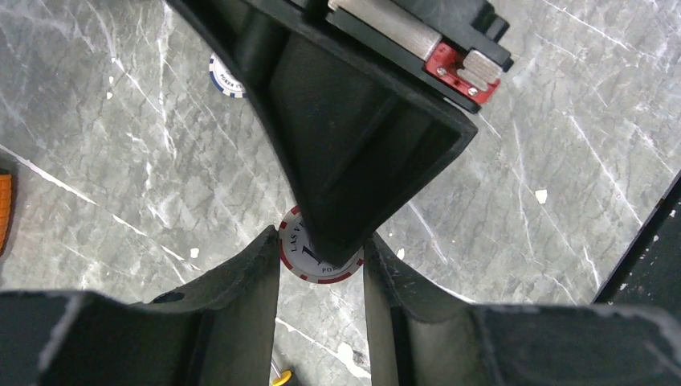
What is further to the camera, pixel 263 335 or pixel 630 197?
pixel 630 197

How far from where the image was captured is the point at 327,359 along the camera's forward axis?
0.800ft

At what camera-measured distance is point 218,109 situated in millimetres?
236

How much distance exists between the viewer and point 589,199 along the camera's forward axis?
24.1 centimetres

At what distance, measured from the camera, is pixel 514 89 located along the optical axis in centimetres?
23.7

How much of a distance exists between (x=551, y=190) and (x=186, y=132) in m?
0.26

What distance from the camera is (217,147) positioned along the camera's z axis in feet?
0.78

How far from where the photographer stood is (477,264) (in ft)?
0.79

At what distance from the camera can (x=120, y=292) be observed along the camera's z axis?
0.787 feet

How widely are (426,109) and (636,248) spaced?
24.7cm

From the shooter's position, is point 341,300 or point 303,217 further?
point 341,300

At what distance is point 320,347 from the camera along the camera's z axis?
24.3 cm

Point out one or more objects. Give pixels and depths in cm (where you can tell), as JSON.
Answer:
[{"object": "red-and-white chip", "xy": [320, 272], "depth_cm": 15.4}, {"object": "blue chip", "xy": [223, 79]}]

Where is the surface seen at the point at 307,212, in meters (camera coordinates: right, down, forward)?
(-0.012, 0.006, 0.127)

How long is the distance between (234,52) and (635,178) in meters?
0.28

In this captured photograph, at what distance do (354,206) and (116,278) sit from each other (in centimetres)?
20.6

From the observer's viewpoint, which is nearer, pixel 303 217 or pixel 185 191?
pixel 303 217

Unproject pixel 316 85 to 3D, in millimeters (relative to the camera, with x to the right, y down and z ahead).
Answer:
(-7, -32, 102)
